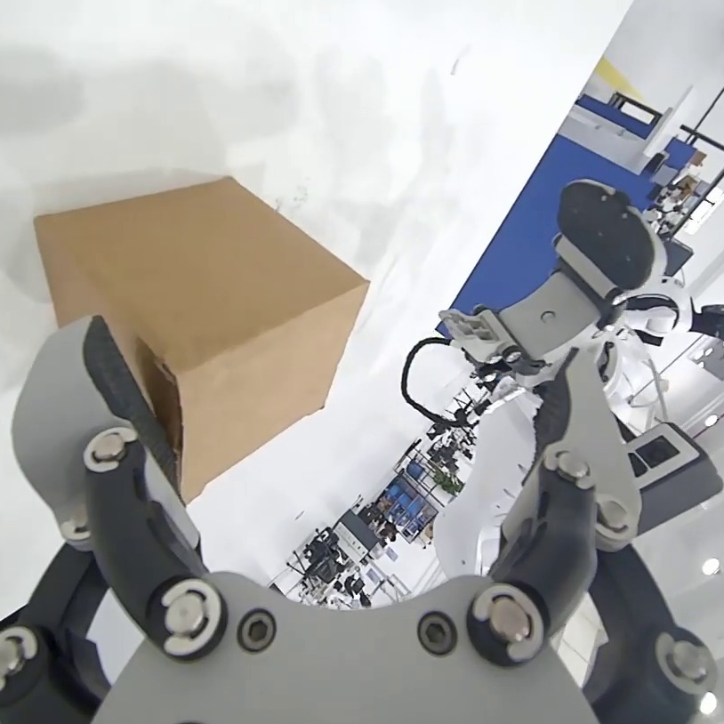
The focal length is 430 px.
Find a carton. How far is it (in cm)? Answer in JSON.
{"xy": [208, 300], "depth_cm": 12.8}
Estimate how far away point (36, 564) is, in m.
0.257
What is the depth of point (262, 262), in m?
0.147
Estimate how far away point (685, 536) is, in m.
5.757
